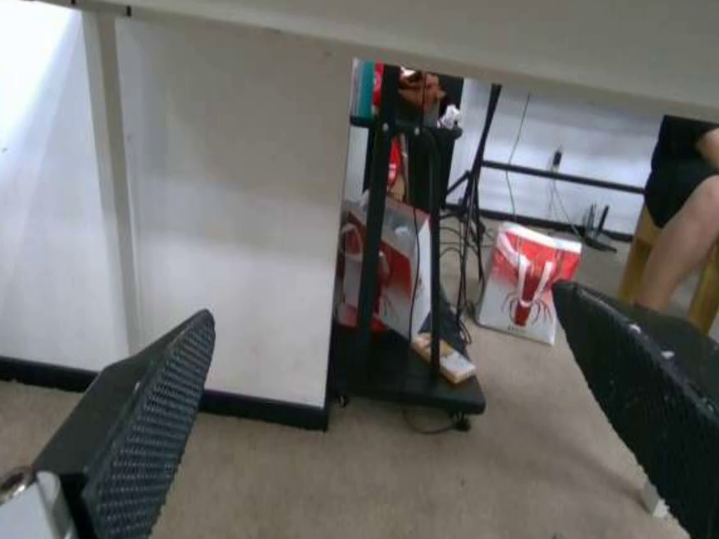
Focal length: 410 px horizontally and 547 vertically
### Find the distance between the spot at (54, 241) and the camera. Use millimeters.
About 878 mm

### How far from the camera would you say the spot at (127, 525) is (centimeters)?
About 7.6 cm

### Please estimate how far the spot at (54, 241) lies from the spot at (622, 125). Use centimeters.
About 324.2 cm

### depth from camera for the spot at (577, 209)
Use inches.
About 117.0 in

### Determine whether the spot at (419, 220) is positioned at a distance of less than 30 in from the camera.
No

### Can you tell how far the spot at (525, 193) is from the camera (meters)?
About 2.932 m

